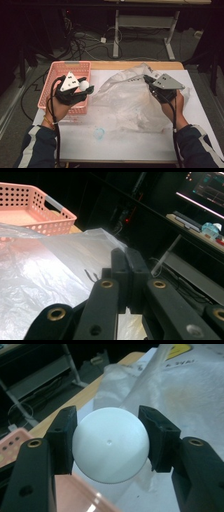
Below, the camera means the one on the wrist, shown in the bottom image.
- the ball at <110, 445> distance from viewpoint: 87 mm.
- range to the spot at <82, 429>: 92 mm.
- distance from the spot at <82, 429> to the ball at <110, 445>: 20 mm.
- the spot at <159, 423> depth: 88 mm.
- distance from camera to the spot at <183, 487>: 75 mm.
